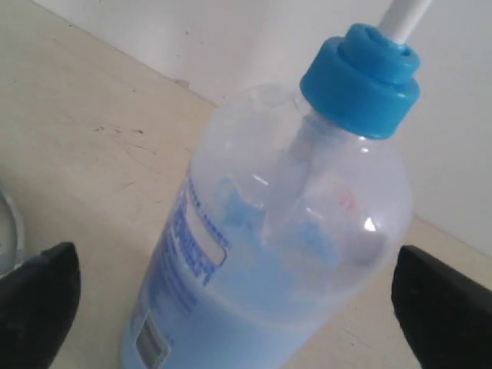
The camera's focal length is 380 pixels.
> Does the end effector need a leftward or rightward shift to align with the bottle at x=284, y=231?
Right.
